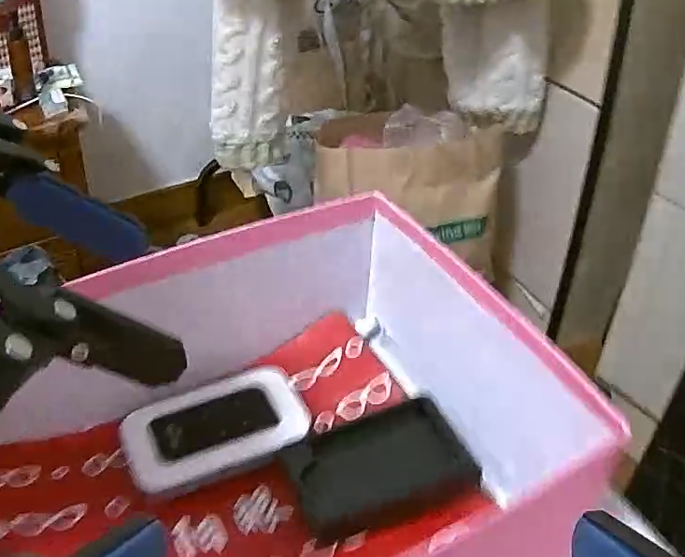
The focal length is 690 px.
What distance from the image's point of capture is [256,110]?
1.031 m

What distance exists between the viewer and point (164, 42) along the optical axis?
1481mm

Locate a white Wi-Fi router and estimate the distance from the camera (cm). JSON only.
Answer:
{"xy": [215, 435], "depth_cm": 36.2}

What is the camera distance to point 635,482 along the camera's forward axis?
848 millimetres

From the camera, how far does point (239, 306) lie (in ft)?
1.283

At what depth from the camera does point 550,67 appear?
1.173 m

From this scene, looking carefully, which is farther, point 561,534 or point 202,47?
point 202,47

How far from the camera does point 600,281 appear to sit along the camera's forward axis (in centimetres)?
131.6

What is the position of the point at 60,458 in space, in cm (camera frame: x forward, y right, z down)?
(35.6, -15.8, 9.6)

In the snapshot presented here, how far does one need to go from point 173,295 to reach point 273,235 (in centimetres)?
6.2

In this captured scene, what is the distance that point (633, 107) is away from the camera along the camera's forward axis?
1024 mm

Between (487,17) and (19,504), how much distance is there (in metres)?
1.033

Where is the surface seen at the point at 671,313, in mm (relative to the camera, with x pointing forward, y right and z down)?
(999, 510, 44)

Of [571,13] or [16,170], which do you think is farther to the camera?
[571,13]

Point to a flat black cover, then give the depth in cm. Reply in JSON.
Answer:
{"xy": [388, 467], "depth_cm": 34.0}

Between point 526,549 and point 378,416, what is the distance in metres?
0.115

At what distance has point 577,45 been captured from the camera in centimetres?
110.5

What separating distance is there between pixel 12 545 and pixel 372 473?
189mm

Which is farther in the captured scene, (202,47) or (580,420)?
(202,47)
